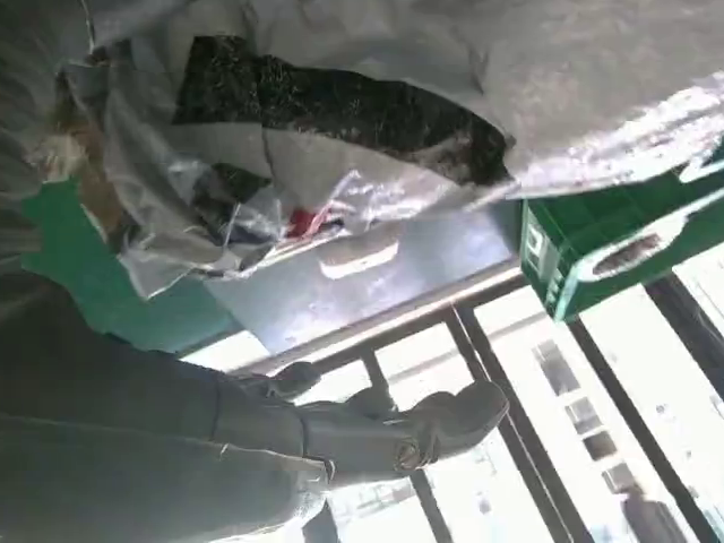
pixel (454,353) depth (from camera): 286.0 cm.
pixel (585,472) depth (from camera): 246.7 cm.
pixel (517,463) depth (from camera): 254.6 cm.
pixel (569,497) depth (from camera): 242.4 cm.
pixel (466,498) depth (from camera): 252.7 cm.
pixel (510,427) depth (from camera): 262.1 cm.
